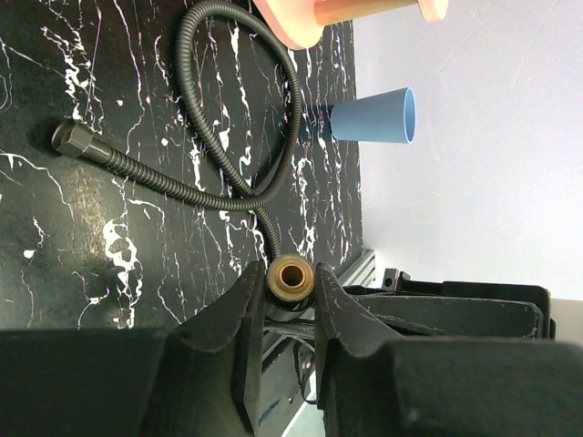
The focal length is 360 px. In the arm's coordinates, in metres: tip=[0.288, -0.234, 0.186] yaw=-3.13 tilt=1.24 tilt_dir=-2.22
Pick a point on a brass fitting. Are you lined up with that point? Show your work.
Brass fitting: pixel (291, 278)
Where the gripper would land if lowered vertically: (57, 245)
Gap right in the image ≈ -0.010 m, ignoring height (the point only appears right of the landing spot because of the viewpoint)
Gap up in the image ≈ -0.002 m
Image right, in the arm's axes = (cos(yaw), sin(yaw)) = (cos(-3.13), sin(-3.13)) = (-1.000, -0.012)
Image up, in the arm's axes = (-sin(yaw), cos(yaw)) = (0.012, -1.000)
Move = gap right × image right + gap up × image up = -0.010 × (-1.000, -0.012) + (-0.002) × (0.012, -1.000) = (0.010, 0.002) m
Goal = tip + move = (0.288, -0.234) + (0.010, 0.002) = (0.298, -0.232) m
Distance to move = √(0.010² + 0.002²) = 0.010 m
Lined up (within 0.02 m)? 0.010 < 0.02, so yes
